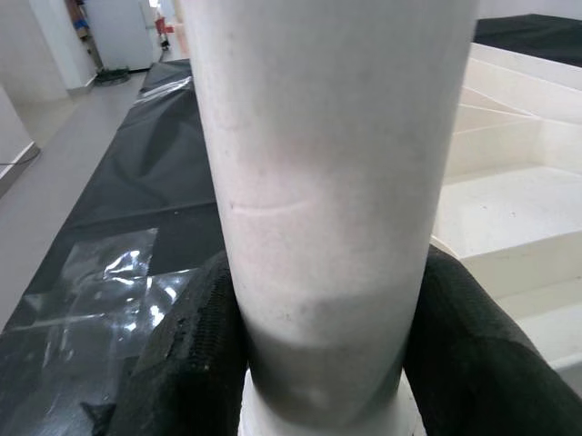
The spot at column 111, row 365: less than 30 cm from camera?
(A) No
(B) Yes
(B) Yes
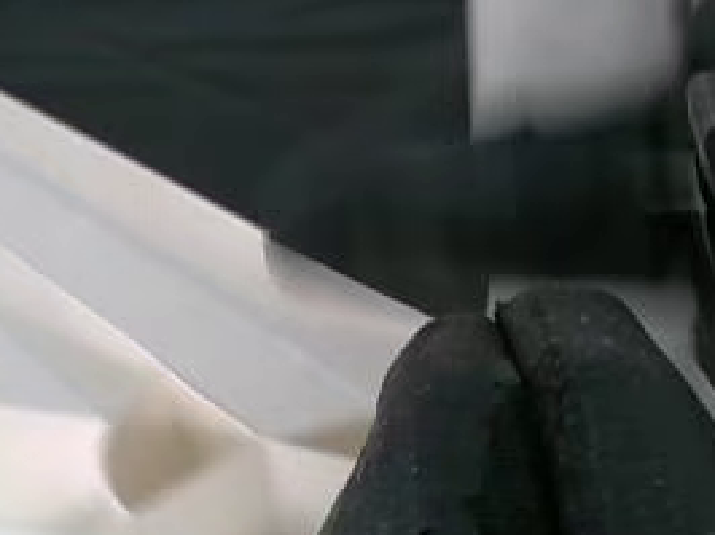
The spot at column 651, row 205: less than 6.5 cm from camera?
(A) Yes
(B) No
(B) No
